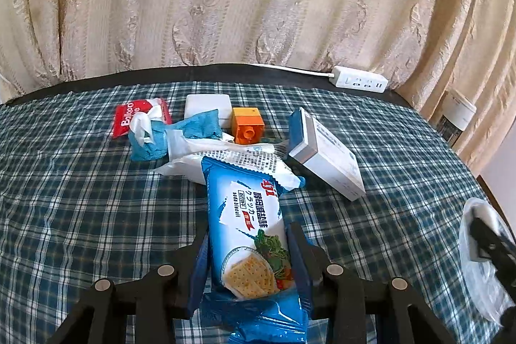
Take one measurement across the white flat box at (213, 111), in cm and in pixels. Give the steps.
Physical size: about 5.8 cm
Endpoints: (184, 108), (231, 113)
Apparent size = sqrt((231 - 184)^2 + (113 - 108)^2) = 47 px
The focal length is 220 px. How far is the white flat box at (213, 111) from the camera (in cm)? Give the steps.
Depth = focal length * physical size / apparent size = 220 * 5.8 / 47 = 27.1 cm
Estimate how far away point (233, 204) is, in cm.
11.8
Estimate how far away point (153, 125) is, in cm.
20.9
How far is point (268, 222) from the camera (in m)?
0.117
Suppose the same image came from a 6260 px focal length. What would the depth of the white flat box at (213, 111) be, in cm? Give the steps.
Depth = focal length * physical size / apparent size = 6260 * 5.8 / 47 = 772.5 cm
